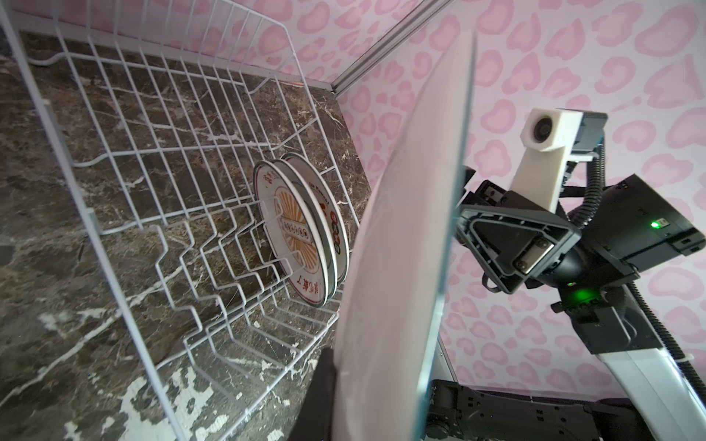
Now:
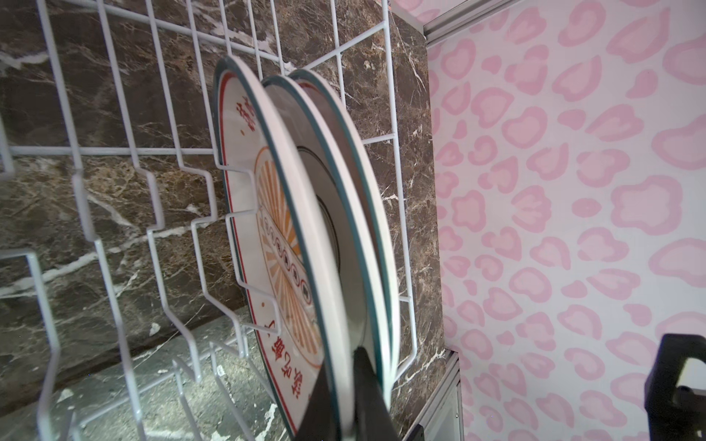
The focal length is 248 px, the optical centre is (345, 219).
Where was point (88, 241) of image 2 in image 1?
[177, 261]
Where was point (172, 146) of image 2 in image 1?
[202, 204]
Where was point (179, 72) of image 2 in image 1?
[197, 166]
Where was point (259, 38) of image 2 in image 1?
[230, 134]
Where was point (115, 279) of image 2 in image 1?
[193, 278]
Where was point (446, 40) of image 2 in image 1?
[349, 89]
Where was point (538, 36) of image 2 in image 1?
[402, 76]
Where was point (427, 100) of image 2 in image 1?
[347, 132]
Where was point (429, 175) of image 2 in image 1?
[363, 181]
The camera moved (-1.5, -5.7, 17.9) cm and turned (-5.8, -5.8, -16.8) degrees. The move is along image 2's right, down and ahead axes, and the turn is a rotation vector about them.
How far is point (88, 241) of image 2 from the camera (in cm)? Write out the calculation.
Match in image 1: (177, 261)
Lens distortion: small
Without the rotation = (177, 261) rotated by (5.8, 5.8, 16.8) degrees = (210, 191)
Disparity in x = 210 - 88 = 122 px
Pixels from centre = 210 - 345 = -135 px
Depth = (focal length * move right - pixels from centre * move ahead) / disparity = (248 * (-1.5) - (-135) * 17.9) / 122 = (-372 - (-2416.5)) / 122 = 2044.5 / 122 = 16.8 cm
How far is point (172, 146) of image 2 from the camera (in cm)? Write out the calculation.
Match in image 1: (202, 204)
Lens distortion: small
Without the rotation = (202, 204) rotated by (5.8, 5.8, 16.8) degrees = (245, 144)
Disparity in x = 245 - 172 = 73 px
Pixels from centre = 245 - 345 = -100 px
Depth = (focal length * move right - pixels from centre * move ahead) / disparity = (248 * (-1.5) - (-100) * 17.9) / 73 = (-372 - (-1790)) / 73 = 1418 / 73 = 19.4 cm
